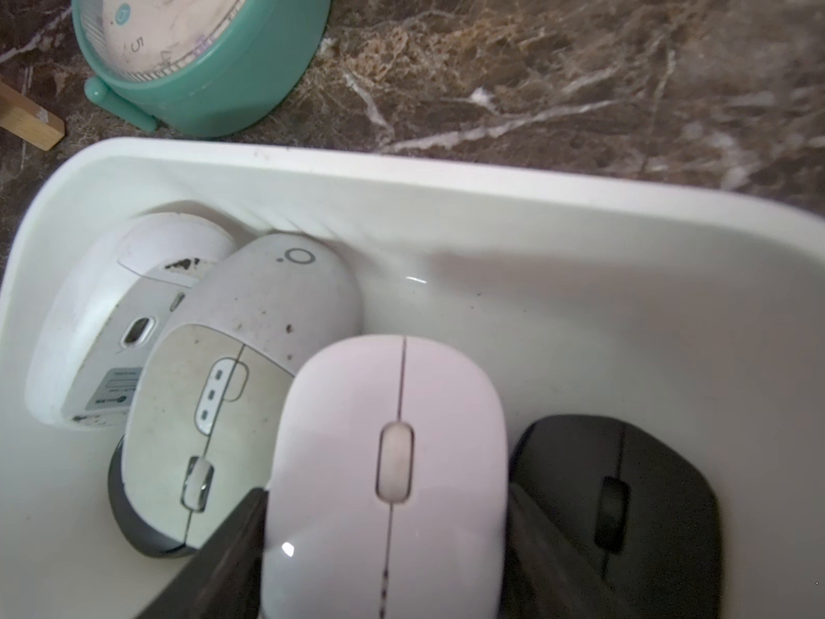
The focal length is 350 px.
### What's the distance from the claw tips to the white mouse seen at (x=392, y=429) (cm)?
approx. 2.8 centimetres

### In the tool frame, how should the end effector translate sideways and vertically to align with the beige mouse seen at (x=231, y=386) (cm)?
4.6 centimetres to the left and 2.1 centimetres up

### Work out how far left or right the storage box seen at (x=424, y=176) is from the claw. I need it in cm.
1.0 centimetres to the right

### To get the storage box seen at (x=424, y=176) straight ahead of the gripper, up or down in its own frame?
up

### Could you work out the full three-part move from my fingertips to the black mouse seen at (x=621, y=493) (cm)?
6.7 centimetres to the right, 0.2 centimetres up and 0.3 centimetres forward

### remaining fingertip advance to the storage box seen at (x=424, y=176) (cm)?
approx. 2.1 centimetres

